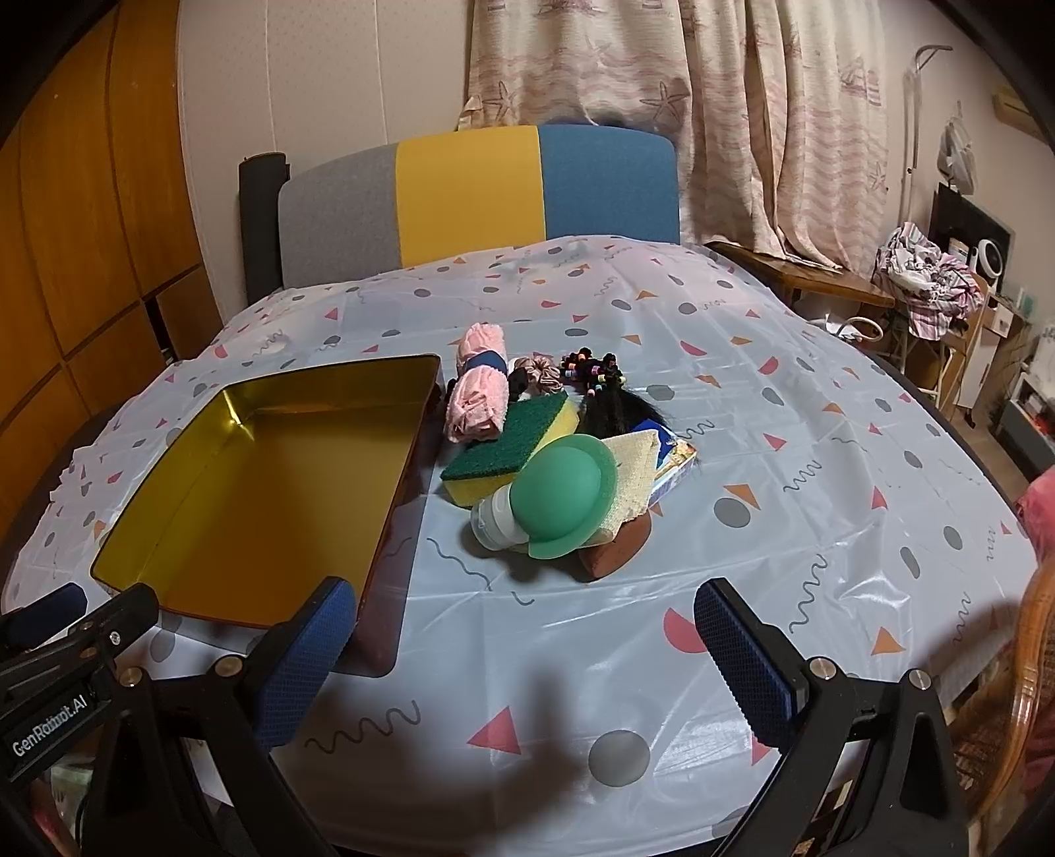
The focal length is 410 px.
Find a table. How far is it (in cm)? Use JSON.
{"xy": [791, 500], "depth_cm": 28.6}
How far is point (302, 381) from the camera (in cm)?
38.3
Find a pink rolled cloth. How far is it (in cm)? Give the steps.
Position in the image: (481, 395)
Opposite edges: (456, 381), (508, 390)
Size in the image = √((508 − 456)² + (390 − 381)²) = 53 px
True size ≈ 3.9 cm
Distance from the camera = focal length × true size ÷ size in the image = 410 × 3.9 ÷ 53 = 30.2 cm
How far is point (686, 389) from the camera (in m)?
0.415
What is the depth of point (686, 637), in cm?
20.8
